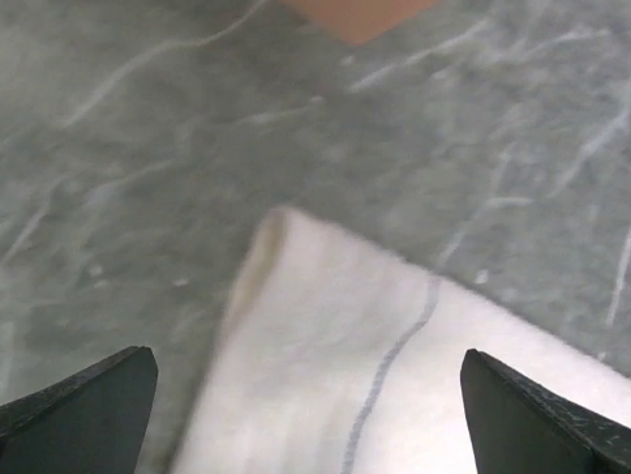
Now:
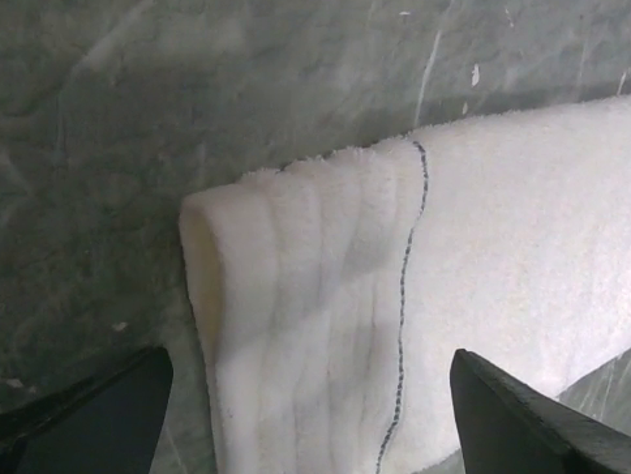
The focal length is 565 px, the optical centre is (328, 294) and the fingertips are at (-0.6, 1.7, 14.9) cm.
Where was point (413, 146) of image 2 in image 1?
[429, 275]
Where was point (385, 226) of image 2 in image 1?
[391, 313]
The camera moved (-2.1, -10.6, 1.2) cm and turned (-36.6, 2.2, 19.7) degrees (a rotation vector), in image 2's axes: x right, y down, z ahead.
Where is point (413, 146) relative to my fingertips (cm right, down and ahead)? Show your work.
Same point in image 1: (429, 275)
Lens distortion: small
Without the rotation = (429, 275) rotated by (36.6, -2.2, -19.7) degrees = (341, -190)
Parallax in y = -190 - 146 = -336 px
Pixels from centre = -190 - 294 = -484 px
Depth = (focal length * move down - pixels from centre * move ahead) / parallax = (565 * (-10.6) - (-484) * 1.2) / (-336) = (-5989 - (-580.8)) / (-336) = -5408.2 / (-336) = 16.1 cm
Right of the camera = (x - centre x) * depth / focal length = (413 - 328) * 16.1 / 565 = 2.4 cm
Down from the camera = (y - centre y) * depth / focal length = (146 - 294) * 16.1 / 565 = -4.2 cm
Offset = (right, down, depth) - fingertips = (2.4, -4.2, 16.1) - (-0.6, 1.7, 14.9) = (3.0, -5.9, 1.2) cm
Between the fingers? no
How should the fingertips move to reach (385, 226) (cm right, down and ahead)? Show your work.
Same point in image 1: (391, 313)
Lens distortion: small
Without the rotation = (391, 313) rotated by (36.6, -2.2, -19.7) degrees = (311, -114)
Parallax in y = -114 - 226 = -340 px
Pixels from centre = -114 - 294 = -408 px
Depth = (focal length * move down - pixels from centre * move ahead) / parallax = (565 * (-10.6) - (-408) * 1.2) / (-340) = (-5989 - (-489.6)) / (-340) = -5499.4 / (-340) = 16.2 cm
Right of the camera = (x - centre x) * depth / focal length = (385 - 328) * 16.2 / 565 = 1.6 cm
Down from the camera = (y - centre y) * depth / focal length = (226 - 294) * 16.2 / 565 = -1.9 cm
Offset = (right, down, depth) - fingertips = (1.6, -1.9, 16.2) - (-0.6, 1.7, 14.9) = (2.2, -3.6, 1.3) cm
Between the fingers? no
